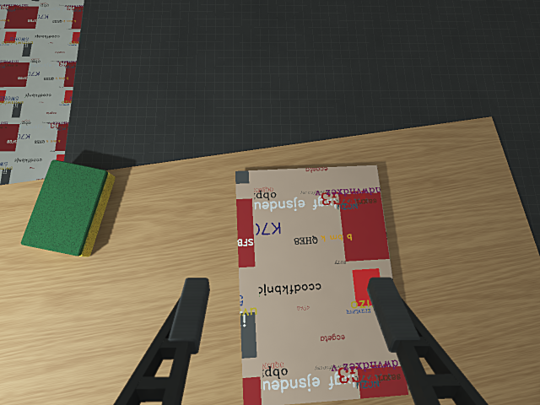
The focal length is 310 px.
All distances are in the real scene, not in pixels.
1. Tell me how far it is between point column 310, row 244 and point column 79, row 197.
roughly 24.4 cm
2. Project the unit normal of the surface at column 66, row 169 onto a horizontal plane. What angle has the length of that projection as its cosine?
roughly 90 degrees
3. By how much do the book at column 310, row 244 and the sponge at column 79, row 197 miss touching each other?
roughly 13.4 cm
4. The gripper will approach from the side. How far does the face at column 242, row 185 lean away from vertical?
roughly 90 degrees
